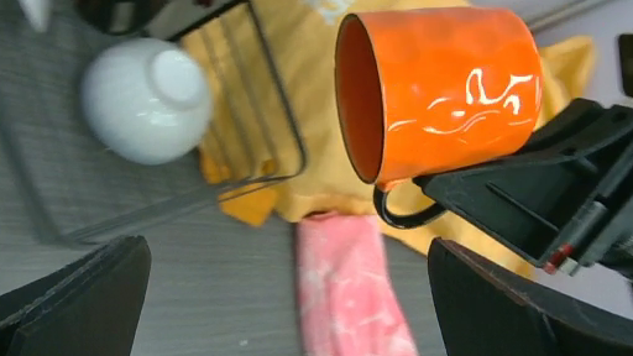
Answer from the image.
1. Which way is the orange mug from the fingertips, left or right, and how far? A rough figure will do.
right 7 cm
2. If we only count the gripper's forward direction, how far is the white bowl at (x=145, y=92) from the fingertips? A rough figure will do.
~24 cm
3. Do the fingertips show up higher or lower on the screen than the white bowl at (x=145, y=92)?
lower
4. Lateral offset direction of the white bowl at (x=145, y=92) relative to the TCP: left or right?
left
